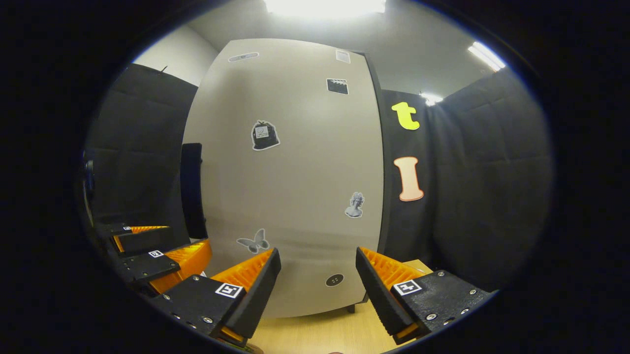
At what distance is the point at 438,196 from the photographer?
76.5cm

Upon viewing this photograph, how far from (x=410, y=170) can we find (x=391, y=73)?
43.49 inches

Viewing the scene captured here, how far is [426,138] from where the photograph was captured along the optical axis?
0.876 metres

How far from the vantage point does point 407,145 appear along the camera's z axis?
35.19 inches

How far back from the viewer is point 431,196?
0.787 metres

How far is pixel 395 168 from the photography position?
871 millimetres

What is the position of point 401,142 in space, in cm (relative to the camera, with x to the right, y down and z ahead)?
(57.0, -28.4, 90.3)

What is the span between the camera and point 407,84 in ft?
3.173

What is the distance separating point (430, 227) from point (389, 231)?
0.991ft

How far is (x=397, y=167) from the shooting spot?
871 mm

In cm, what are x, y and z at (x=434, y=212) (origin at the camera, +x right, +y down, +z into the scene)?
(75.1, 22.4, 76.6)

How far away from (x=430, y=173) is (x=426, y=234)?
443 mm

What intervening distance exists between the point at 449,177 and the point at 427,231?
0.405m

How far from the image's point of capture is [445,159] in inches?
29.47

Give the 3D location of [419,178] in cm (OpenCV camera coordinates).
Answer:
(64.8, -1.8, 83.0)

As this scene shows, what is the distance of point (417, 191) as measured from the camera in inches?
32.00

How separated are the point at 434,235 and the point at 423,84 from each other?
1.462 m

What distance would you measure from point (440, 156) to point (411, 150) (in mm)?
221
